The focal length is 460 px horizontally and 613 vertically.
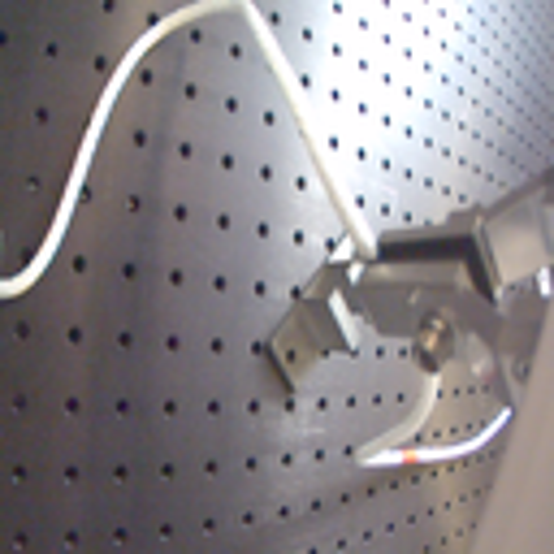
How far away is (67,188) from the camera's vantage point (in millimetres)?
184

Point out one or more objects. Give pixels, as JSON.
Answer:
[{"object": "red band", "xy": [409, 456]}]

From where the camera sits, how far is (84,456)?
19.3 cm

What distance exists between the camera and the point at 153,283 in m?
0.215

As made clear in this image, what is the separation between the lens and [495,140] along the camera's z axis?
1.330 feet

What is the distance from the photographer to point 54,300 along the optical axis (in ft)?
0.613

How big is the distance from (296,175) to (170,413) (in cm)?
12.4

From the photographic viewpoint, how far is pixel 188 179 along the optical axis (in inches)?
8.88

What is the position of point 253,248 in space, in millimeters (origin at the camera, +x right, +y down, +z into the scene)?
(-15, -13, 248)

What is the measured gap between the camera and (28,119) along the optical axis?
0.587ft

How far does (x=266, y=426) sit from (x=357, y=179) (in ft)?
0.434

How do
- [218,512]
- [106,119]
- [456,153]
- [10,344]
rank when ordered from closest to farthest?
[10,344]
[106,119]
[218,512]
[456,153]

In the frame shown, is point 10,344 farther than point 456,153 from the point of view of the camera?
No

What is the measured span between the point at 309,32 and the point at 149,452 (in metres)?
0.210

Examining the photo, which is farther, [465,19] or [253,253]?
[465,19]

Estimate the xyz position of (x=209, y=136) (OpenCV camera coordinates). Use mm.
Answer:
(-37, -57, 232)

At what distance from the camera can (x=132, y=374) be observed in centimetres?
20.8

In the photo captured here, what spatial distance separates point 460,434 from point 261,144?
0.255 meters
